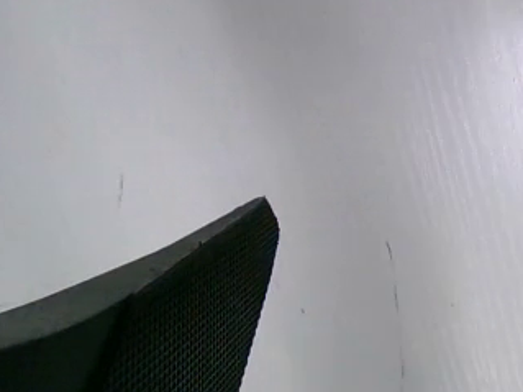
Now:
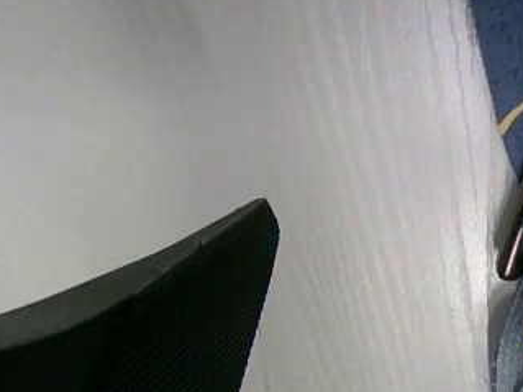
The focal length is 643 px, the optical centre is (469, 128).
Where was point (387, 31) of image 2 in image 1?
[494, 15]
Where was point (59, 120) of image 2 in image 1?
[255, 107]
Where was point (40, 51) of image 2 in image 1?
[247, 51]
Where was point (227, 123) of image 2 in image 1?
[375, 103]
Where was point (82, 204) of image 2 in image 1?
[265, 181]
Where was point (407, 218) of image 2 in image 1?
[518, 186]
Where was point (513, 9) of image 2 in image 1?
out of view
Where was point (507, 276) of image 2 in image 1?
out of view
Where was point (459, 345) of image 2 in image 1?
out of view
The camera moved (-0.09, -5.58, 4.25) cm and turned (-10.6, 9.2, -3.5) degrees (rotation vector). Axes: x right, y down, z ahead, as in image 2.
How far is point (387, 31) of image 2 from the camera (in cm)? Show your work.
Same point in image 1: (494, 15)
Lens distortion: small
Without the rotation = (494, 15) rotated by (10.6, -9.2, 3.5) degrees = (400, -116)
Parallax in y = -116 - 31 = -147 px
Pixels from centre = -116 - 128 = -244 px
Depth = (focal length * move down - pixels from centre * move ahead) / parallax = (643 * (-5.58) - (-244) * 4.25) / (-147) = (-3587.94 - (-1037)) / (-147) = -2550.94 / (-147) = 17.4 cm
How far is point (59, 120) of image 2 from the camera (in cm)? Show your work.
Same point in image 1: (255, 107)
Lens distortion: small
Without the rotation = (255, 107) rotated by (10.6, -9.2, 3.5) degrees = (131, -38)
Parallax in y = -38 - 120 = -158 px
Pixels from centre = -38 - 128 = -166 px
Depth = (focal length * move down - pixels from centre * move ahead) / parallax = (643 * (-5.58) - (-166) * 4.25) / (-158) = (-3587.94 - (-705.5)) / (-158) = -2882.44 / (-158) = 18.2 cm
